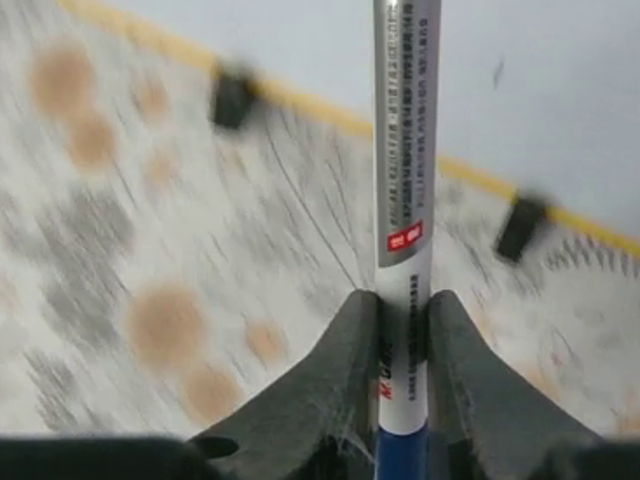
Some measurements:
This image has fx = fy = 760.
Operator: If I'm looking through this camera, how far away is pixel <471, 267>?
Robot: 33.4 centimeters
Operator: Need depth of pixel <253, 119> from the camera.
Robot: 37.8 centimeters
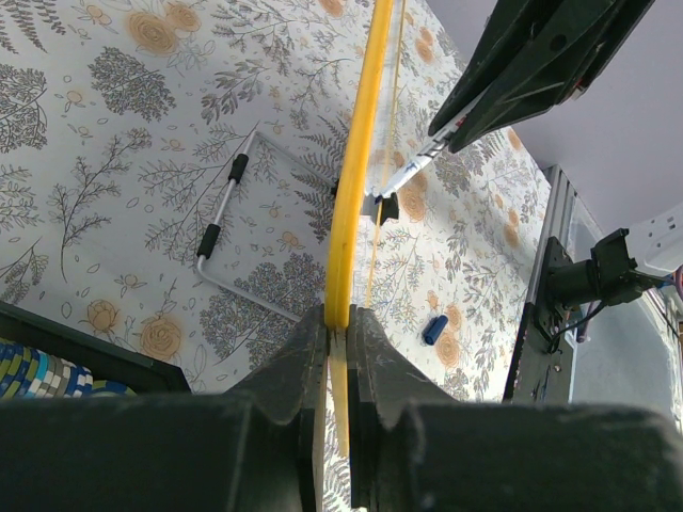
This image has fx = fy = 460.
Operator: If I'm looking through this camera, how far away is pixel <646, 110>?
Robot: 77.9 centimeters
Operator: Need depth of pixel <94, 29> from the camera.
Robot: 34.7 centimeters
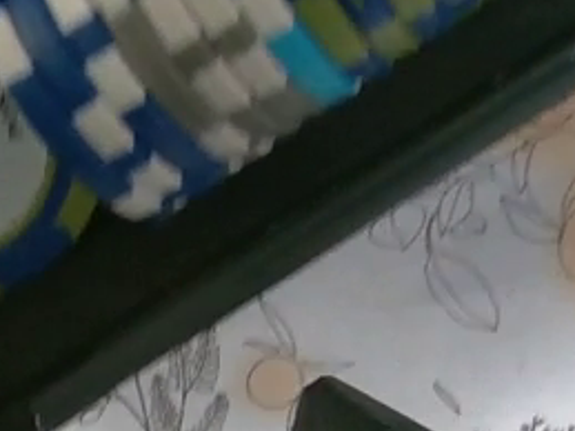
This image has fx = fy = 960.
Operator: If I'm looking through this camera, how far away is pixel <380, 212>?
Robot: 11.2 centimeters
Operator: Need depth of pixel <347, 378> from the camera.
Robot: 18.5 centimeters
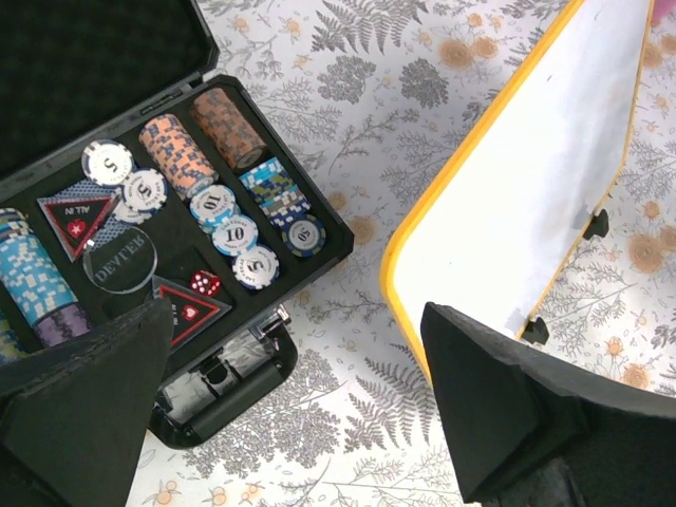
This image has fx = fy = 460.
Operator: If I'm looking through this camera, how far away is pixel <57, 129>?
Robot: 37.2 centimeters
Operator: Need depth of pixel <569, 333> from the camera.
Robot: 49.9 centimeters
